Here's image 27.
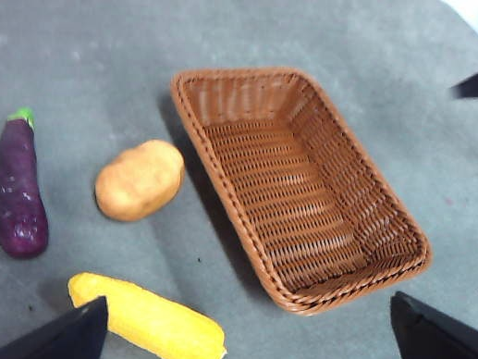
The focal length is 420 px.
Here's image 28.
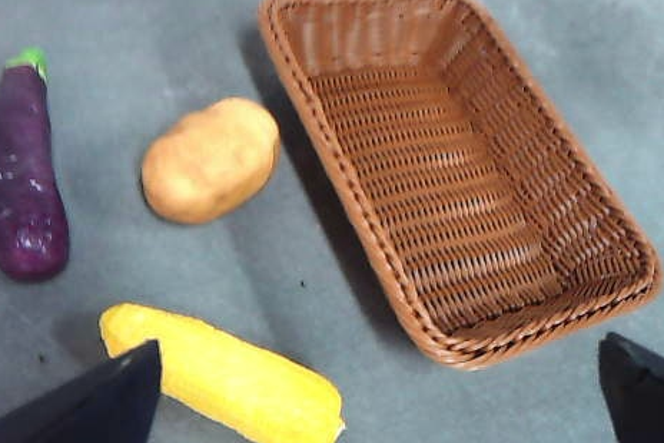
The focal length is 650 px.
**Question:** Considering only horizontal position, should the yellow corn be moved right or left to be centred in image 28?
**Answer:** Right.

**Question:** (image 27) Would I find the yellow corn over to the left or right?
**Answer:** Left.

